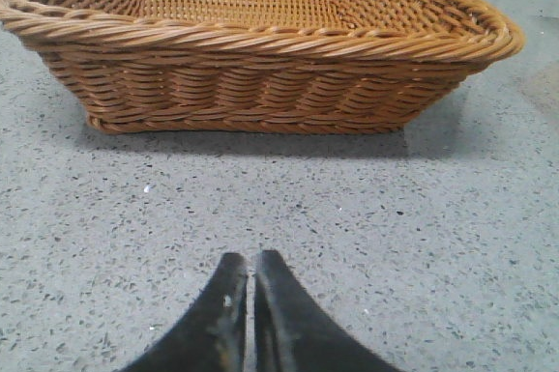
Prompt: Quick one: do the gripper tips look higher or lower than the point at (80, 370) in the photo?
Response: higher

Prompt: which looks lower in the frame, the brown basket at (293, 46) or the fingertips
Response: the fingertips

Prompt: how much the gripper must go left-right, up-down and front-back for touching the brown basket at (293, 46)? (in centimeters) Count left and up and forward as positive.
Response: -2.0, 5.2, 10.3

